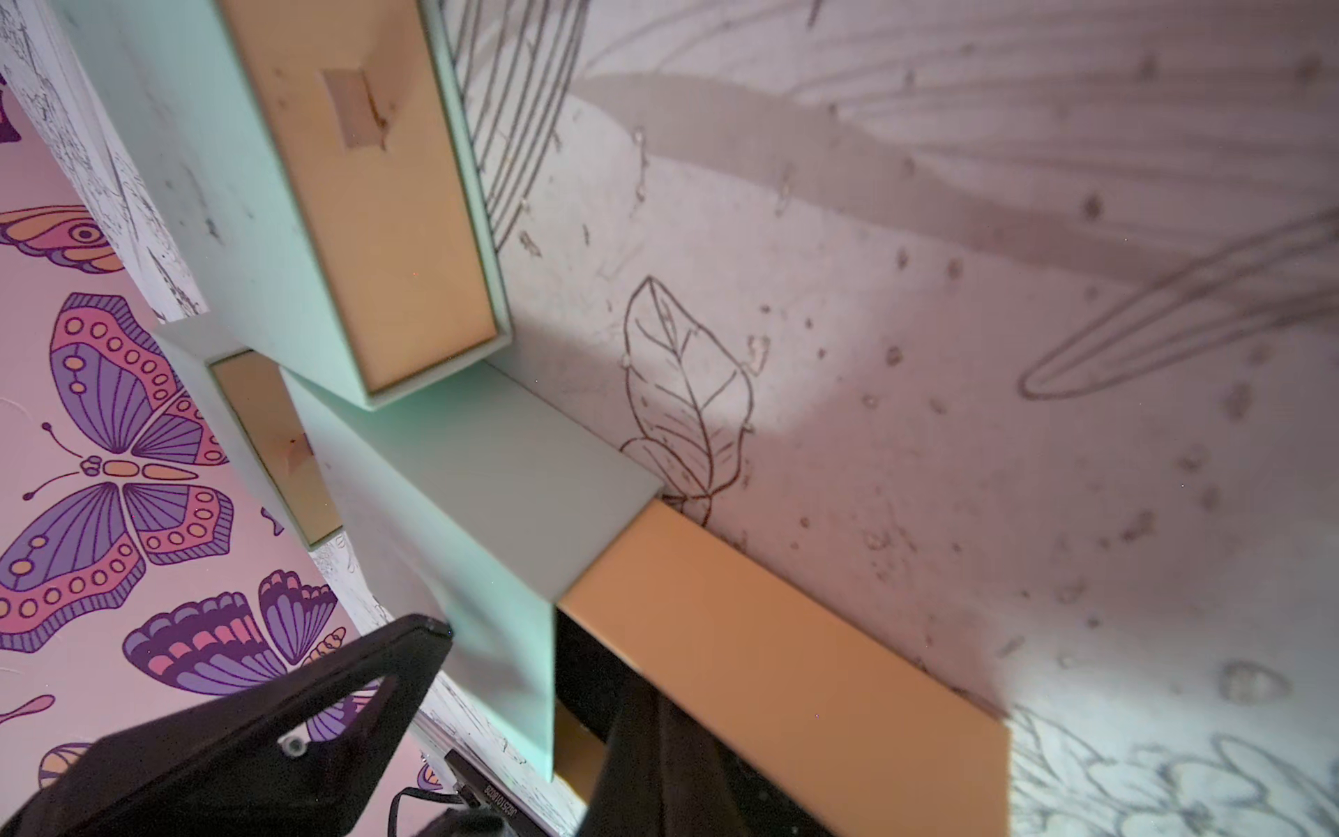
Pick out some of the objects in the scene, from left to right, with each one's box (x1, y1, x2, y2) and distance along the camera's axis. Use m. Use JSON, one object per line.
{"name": "mint green box", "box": [52, 0, 512, 409], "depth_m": 0.075}
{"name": "mint green box", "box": [283, 363, 661, 777], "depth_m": 0.095}

